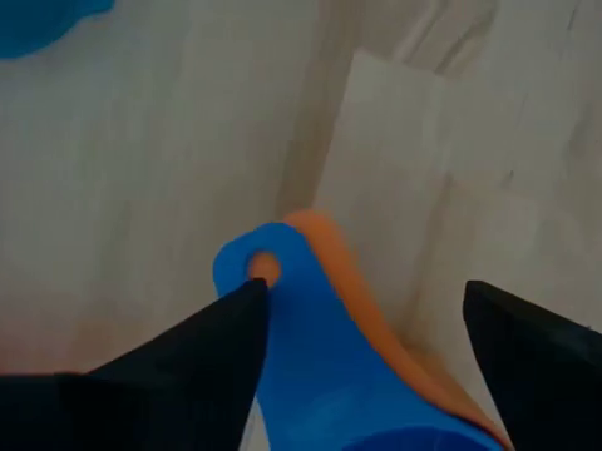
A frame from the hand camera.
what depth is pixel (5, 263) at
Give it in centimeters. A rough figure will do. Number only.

15

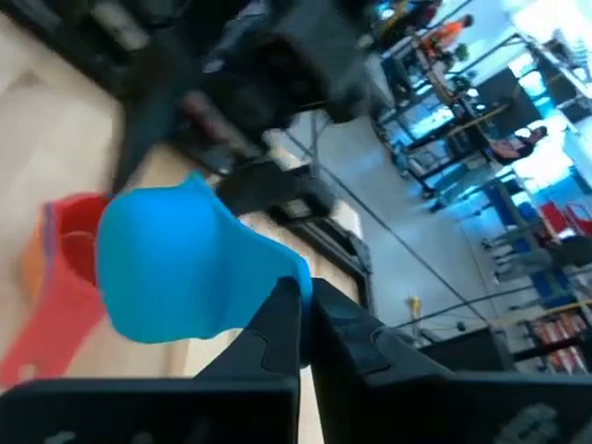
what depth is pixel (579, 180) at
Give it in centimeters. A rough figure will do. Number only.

478

